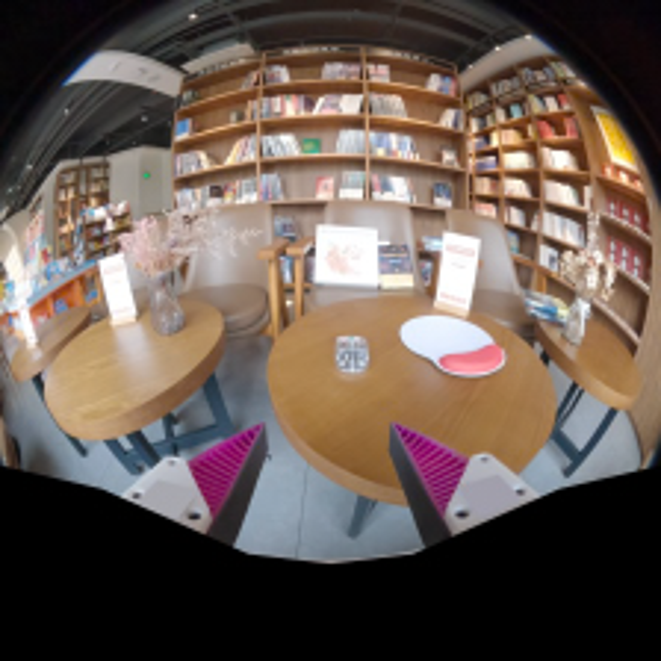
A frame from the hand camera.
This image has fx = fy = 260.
How far does the mouse located at (352, 352) lie from the point of view of this shot?
18.5 inches
what is distance of point (450, 488) to the camera
3.1 inches
nearer the camera? point (405, 299) or the round wooden table located at (355, 429)
The round wooden table located at (355, 429)
Please tell me the depth of point (408, 237) as seen from the camera.
47.5 inches
Let me know the depth of point (491, 213).
109.8 inches
